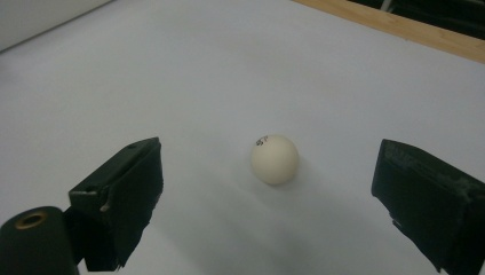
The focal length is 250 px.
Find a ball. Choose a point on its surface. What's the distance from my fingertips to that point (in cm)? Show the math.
Where the fingertips would meet: at (261, 151), depth ≈ 11.2 cm
Ball: at (275, 159), depth ≈ 18.8 cm
Forward = object depth - fingertip depth = 18.8 - 11.2 = 7.6 cm
Right of the fingertips ≈ 1.6 cm
Down from the fingertips ≈ 1.1 cm
Distance = sqrt(forward^2 + right^2 + down^2) = sqrt(7.6^2 + 1.6^2 + 1.1^2) = 7.8 cm
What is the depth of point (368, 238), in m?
0.189
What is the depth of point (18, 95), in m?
0.283
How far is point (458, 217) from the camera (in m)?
0.060
